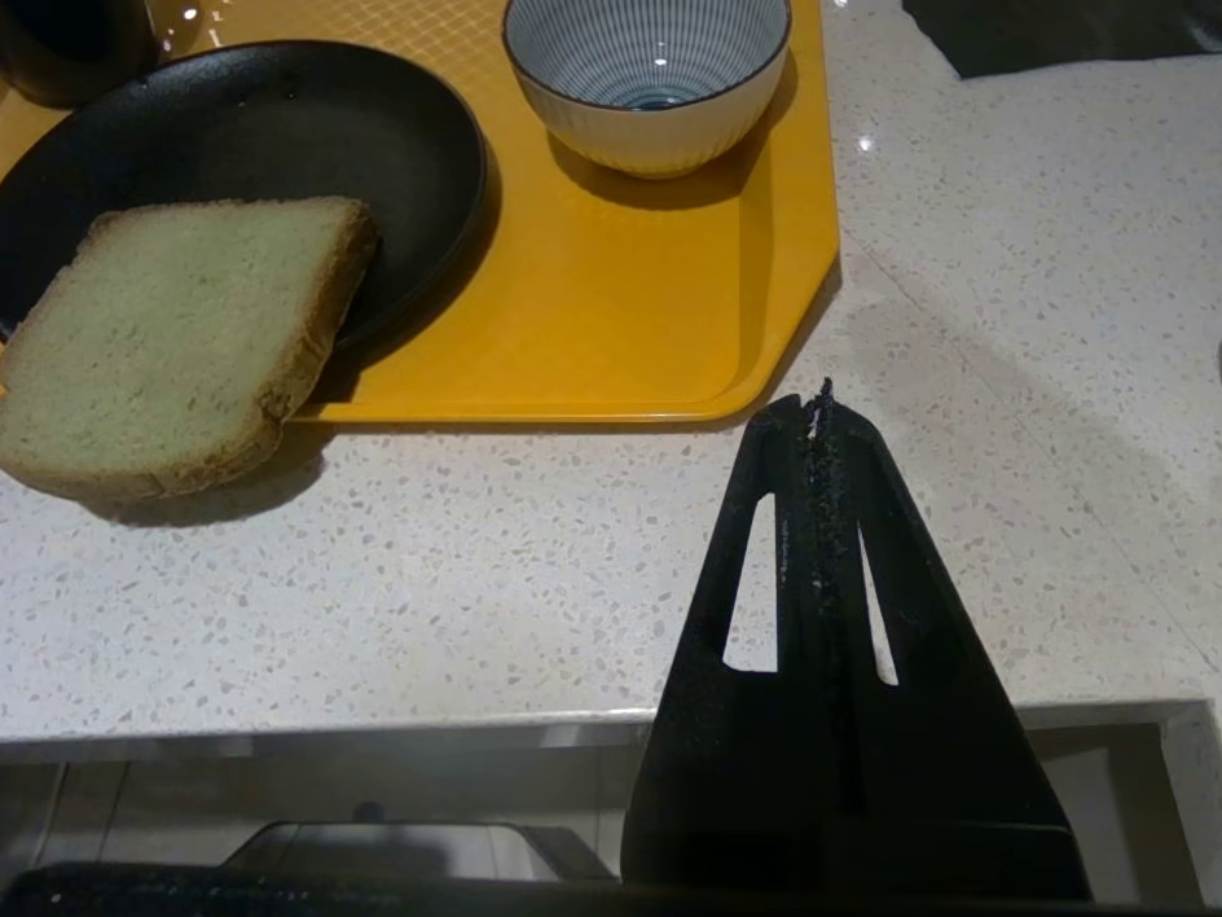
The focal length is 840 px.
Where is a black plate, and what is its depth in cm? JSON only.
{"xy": [259, 130], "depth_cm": 35.2}
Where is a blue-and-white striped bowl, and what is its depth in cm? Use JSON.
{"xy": [649, 70], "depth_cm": 36.1}
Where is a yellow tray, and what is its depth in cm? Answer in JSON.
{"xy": [620, 311], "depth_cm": 31.4}
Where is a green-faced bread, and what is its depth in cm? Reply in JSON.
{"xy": [174, 342], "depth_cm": 27.4}
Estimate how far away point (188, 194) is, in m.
0.336
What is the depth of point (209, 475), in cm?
25.3
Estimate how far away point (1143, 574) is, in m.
0.262
